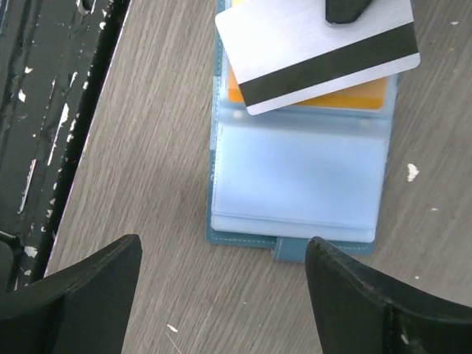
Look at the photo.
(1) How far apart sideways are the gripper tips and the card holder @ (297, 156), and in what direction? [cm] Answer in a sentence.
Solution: In the left-right direction, the card holder @ (297, 156) is displaced from the claw by 4.3 cm right.
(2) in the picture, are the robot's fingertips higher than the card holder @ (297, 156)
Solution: No.
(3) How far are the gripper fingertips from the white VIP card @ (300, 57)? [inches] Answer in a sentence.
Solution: The gap between the jaw tips and the white VIP card @ (300, 57) is about 3.8 in.
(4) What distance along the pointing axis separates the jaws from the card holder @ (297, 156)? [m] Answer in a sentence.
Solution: Counting only the direction the gripper points, the card holder @ (297, 156) is ahead of the jaw tips by 0.065 m.
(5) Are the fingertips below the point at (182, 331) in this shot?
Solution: No.
